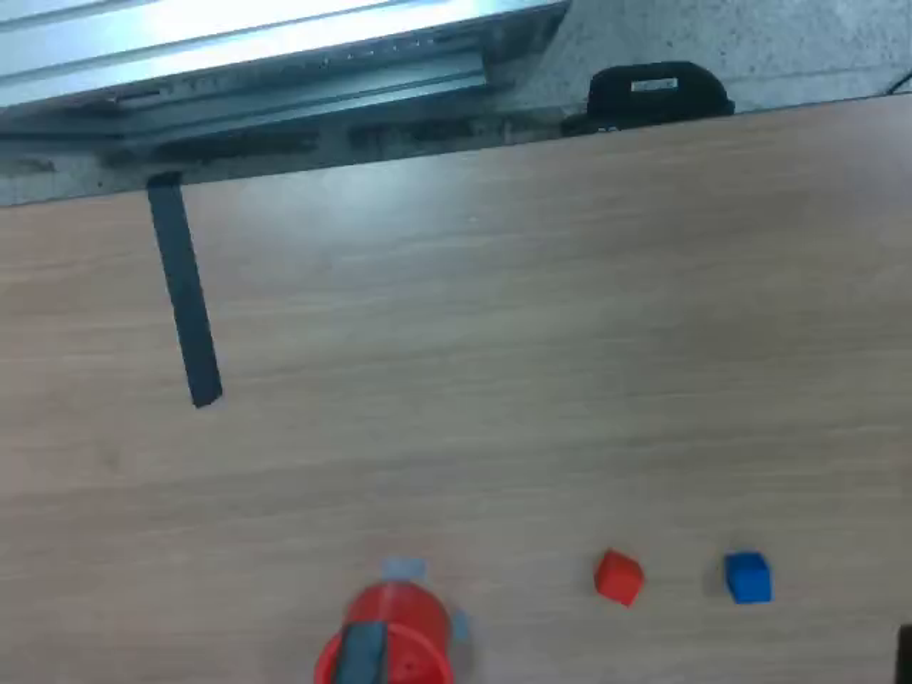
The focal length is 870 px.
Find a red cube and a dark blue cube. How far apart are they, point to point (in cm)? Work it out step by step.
Red cube: at (619, 576), depth ~ 61.9 cm
Dark blue cube: at (748, 576), depth ~ 61.4 cm
Offset across the image ~ 8.9 cm
Depth offset = 61.9 - 61.4 = 0.5 cm
Total distance = sqrt(offset across the image**2 + depth offset**2) = sqrt(8.9**2 + 0.5**2) = 8.9 cm
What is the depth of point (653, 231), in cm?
58.7
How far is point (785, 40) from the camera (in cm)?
139.8
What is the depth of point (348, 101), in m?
1.321
